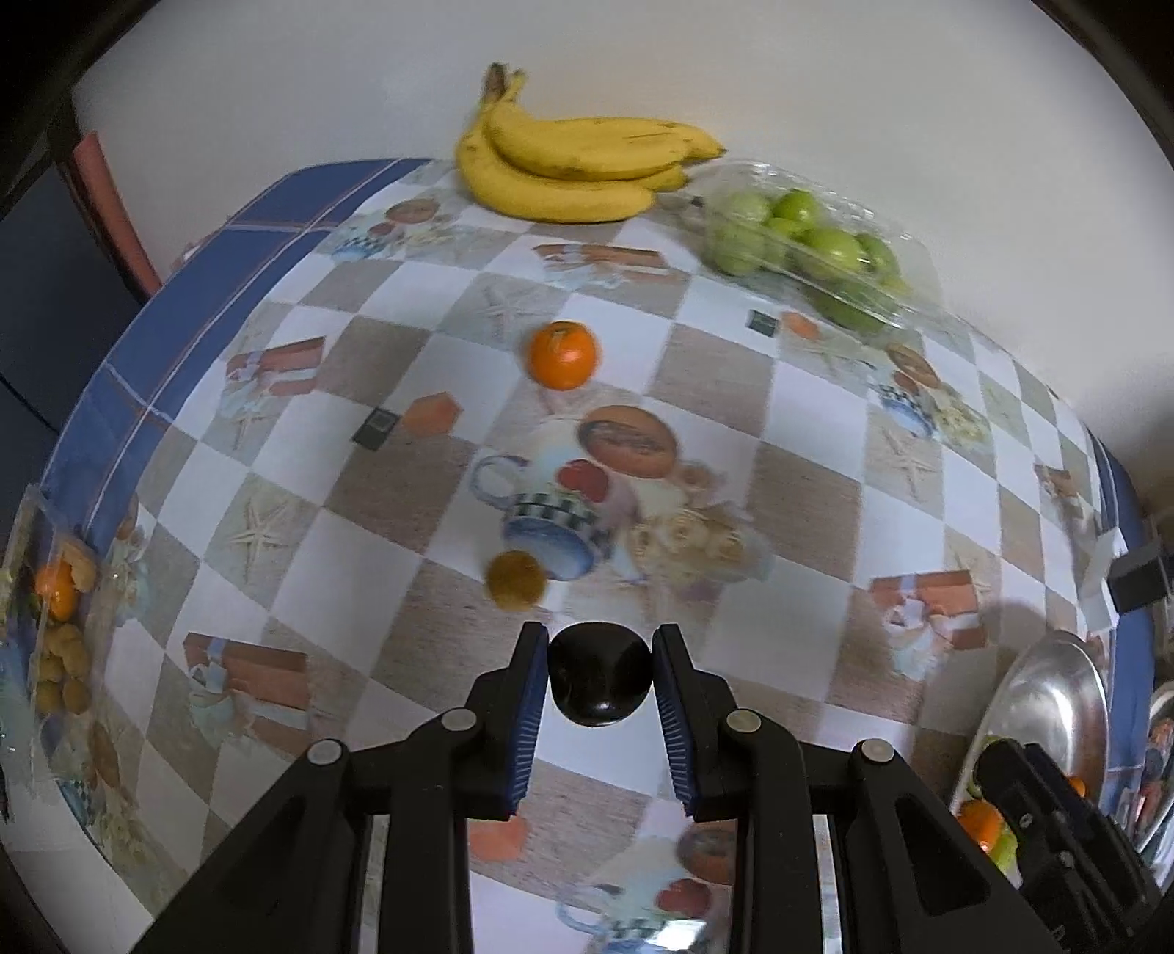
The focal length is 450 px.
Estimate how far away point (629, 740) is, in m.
0.17
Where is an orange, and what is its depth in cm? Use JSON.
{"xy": [564, 352], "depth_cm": 20.9}
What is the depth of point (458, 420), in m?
0.23
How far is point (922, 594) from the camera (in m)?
0.20
